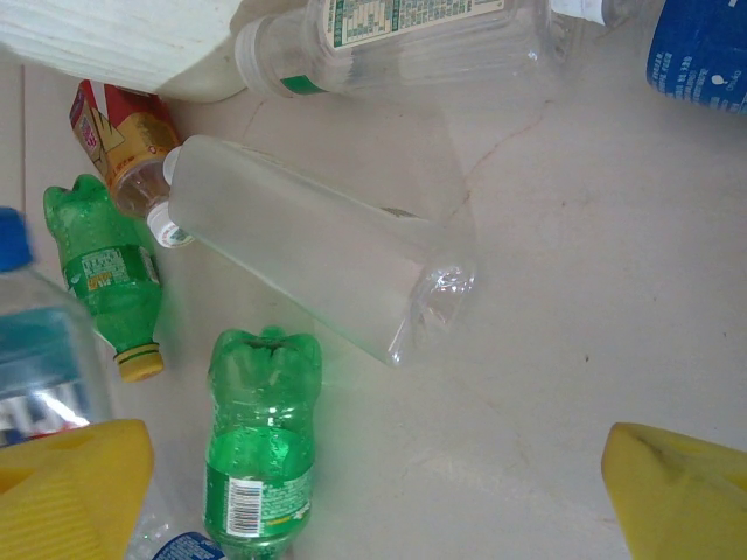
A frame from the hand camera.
- If a conveyor moved the green bottle located at (265, 376) sideways until it reached the gripper, would it carry the green bottle located at (265, 376) left or right in the camera image?
[a] right
[b] left
- [a]
- Suppose the green bottle located at (265, 376) stays put and the gripper edges left from the camera's view. Does the gap between them shrink?
[a] no
[b] yes
- [b]
